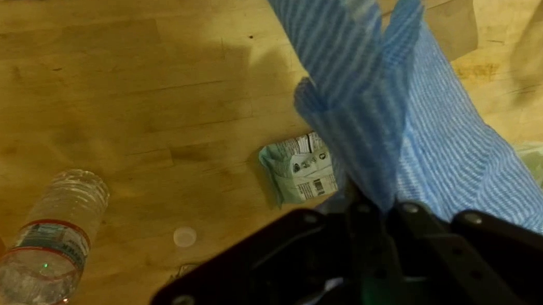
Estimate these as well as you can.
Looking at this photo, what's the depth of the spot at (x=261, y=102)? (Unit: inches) 17.3 in or so.
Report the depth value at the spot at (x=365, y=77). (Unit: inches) Approximately 5.1 in.
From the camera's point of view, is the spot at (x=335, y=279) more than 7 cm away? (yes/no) yes
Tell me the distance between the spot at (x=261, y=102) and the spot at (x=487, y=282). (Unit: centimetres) Roughly 37.3 cm.
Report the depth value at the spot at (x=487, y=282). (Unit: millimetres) I'd estimate 83 mm.
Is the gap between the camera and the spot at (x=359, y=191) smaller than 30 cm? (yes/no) yes
